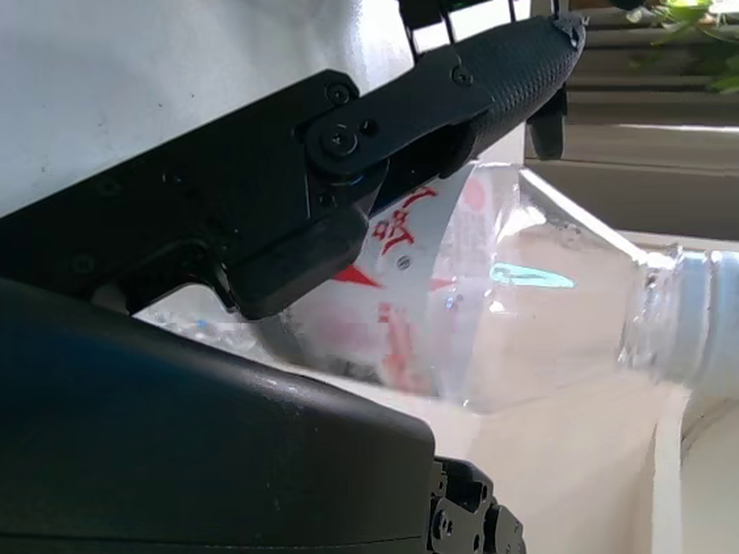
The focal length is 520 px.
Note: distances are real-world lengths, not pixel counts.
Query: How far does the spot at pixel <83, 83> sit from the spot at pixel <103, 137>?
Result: 1.4 cm
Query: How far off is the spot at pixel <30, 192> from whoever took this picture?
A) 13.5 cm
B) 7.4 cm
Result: A
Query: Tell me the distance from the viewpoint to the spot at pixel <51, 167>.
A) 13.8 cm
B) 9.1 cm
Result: A
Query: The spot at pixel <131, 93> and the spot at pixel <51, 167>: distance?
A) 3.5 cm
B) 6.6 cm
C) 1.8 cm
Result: A
